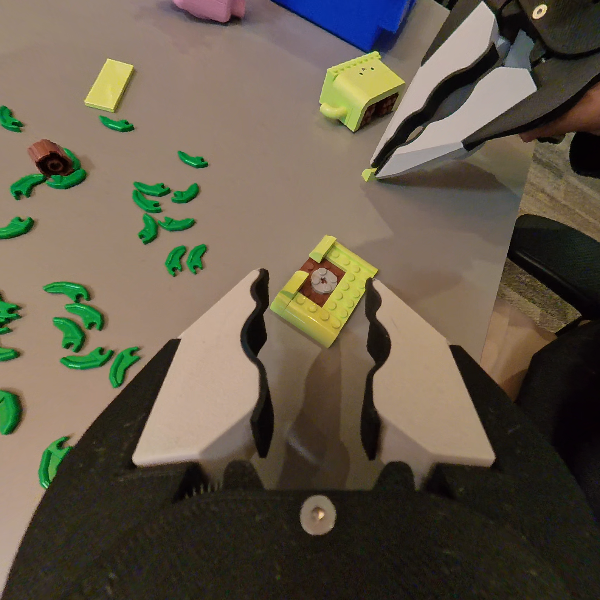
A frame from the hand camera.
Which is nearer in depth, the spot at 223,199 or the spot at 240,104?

The spot at 223,199

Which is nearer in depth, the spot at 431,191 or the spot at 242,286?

The spot at 242,286

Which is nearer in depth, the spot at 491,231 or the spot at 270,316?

The spot at 270,316

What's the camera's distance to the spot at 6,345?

Approx. 14.3 cm

